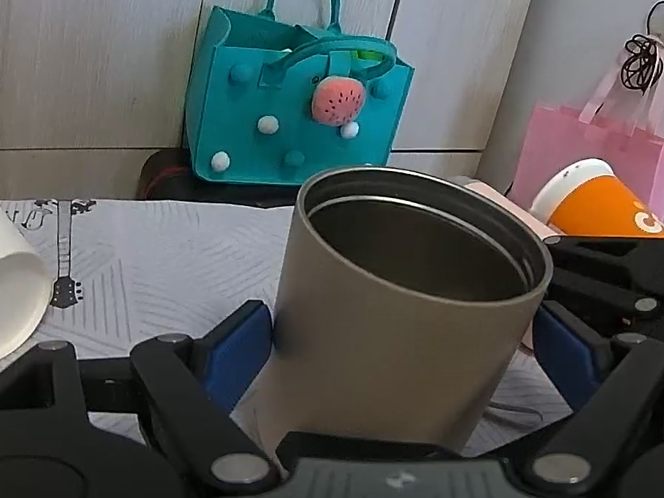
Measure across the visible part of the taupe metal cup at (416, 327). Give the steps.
Actual size: about 6.5 cm
Opposite edges: (277, 298), (516, 348)
Size in pixels = sqrt((516 - 277)^2 + (348 - 298)^2) = 244 px
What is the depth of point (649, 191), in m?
0.82
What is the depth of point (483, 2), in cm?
107.3
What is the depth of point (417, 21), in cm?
99.9
